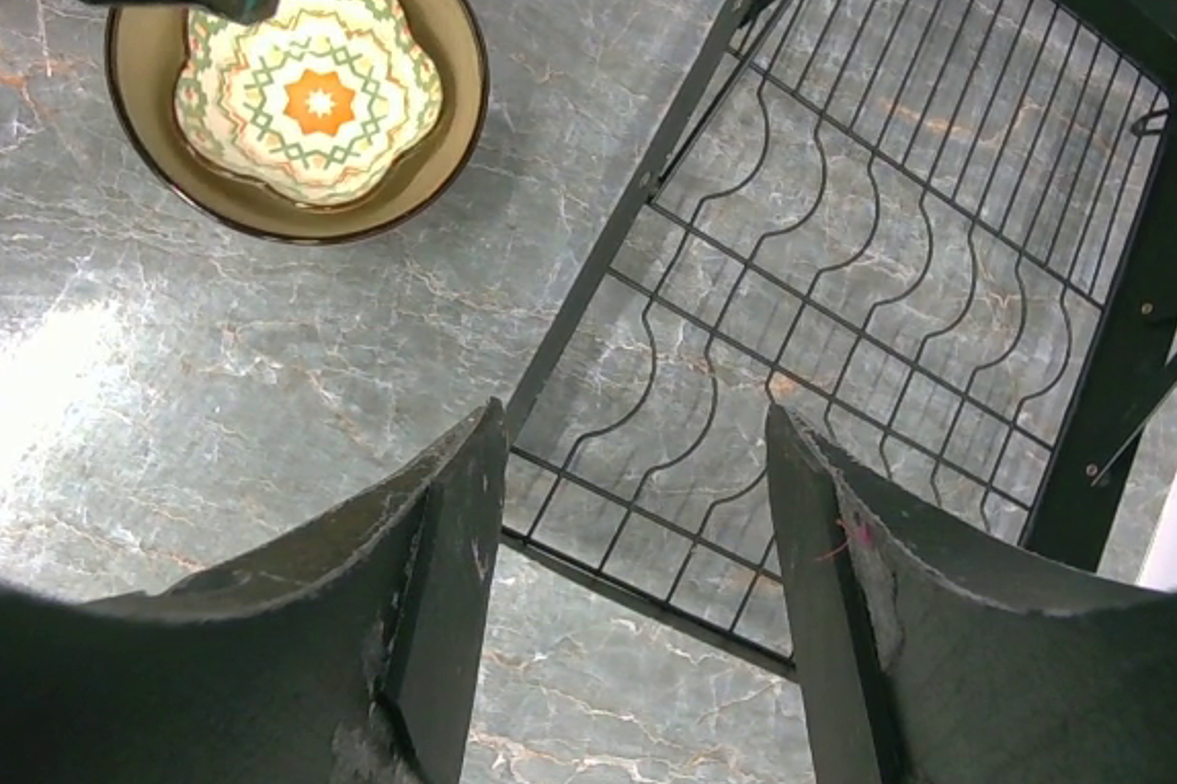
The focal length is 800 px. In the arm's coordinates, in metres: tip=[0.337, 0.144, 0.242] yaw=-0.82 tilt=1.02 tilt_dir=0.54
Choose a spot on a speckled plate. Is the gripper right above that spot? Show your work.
Speckled plate: pixel (146, 35)
Spot straight below the gripper: (479, 420)
Offset right in the picture ≈ -0.127 m
Offset up in the picture ≈ 0.135 m
Picture right, in the arm's axes = (cos(yaw), sin(yaw)) = (cos(-0.82), sin(-0.82)) = (0.682, -0.731)
Picture up, in the arm's axes = (-sin(yaw), cos(yaw)) = (0.731, 0.682)
Move = offset right × picture right + offset up × picture up = -0.127 × (0.682, -0.731) + 0.135 × (0.731, 0.682) = (0.012, 0.185) m
Target = tip + move = (0.337, 0.144) + (0.012, 0.185) = (0.349, 0.329) m
Length of the move = √(0.012² + 0.185²) = 0.185 m
Lined up (within 0.02 m)? 0.185 ≥ 0.02, so no
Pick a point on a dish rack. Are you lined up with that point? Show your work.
Dish rack: pixel (911, 216)
Spot straight below the gripper: (479, 420)
Offset right in the picture ≈ 0.231 m
Offset up in the picture ≈ 0.108 m
Picture right, in the arm's axes = (cos(yaw), sin(yaw)) = (cos(-0.82), sin(-0.82)) = (0.682, -0.731)
Picture up, in the arm's axes = (-sin(yaw), cos(yaw)) = (0.731, 0.682)
Move = offset right × picture right + offset up × picture up = 0.231 × (0.682, -0.731) + 0.108 × (0.731, 0.682) = (0.236, -0.095) m
Target = tip + move = (0.337, 0.144) + (0.236, -0.095) = (0.573, 0.049) m
Length of the move = √(0.236² + (-0.095)²) = 0.254 m
Lined up (within 0.02 m)? 0.254 ≥ 0.02, so no
